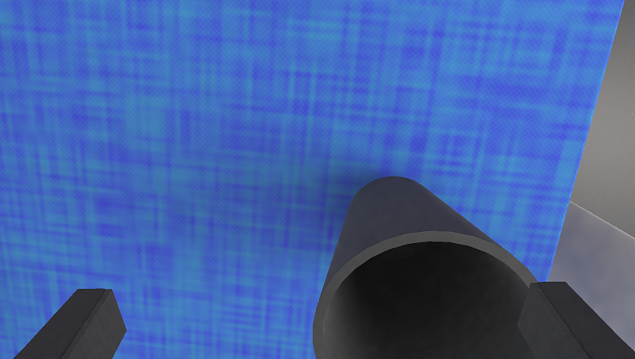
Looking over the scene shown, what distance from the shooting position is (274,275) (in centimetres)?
22.0

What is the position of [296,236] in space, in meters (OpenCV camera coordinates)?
(-0.011, 0.031, 0.212)

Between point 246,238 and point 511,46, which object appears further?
point 246,238

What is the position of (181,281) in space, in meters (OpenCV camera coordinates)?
(-0.078, 0.059, 0.225)

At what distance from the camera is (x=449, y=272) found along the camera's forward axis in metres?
0.174

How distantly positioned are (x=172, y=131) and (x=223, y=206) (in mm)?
47

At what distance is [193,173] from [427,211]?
13.0 centimetres

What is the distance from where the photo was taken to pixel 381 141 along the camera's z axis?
195 millimetres

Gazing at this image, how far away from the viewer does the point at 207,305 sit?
0.748 feet

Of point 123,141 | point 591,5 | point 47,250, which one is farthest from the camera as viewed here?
point 47,250

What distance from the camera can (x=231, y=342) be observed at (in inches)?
9.20

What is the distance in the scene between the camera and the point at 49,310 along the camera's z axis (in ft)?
0.777

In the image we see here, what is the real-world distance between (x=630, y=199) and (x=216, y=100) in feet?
3.383

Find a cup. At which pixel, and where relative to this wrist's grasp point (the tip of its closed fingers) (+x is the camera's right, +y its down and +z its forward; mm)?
(418,283), offset (47, 20, 95)

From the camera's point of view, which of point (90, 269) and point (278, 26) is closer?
point (278, 26)

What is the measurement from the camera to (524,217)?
20.0 centimetres

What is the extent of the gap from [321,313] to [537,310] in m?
0.056

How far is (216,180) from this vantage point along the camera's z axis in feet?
0.679
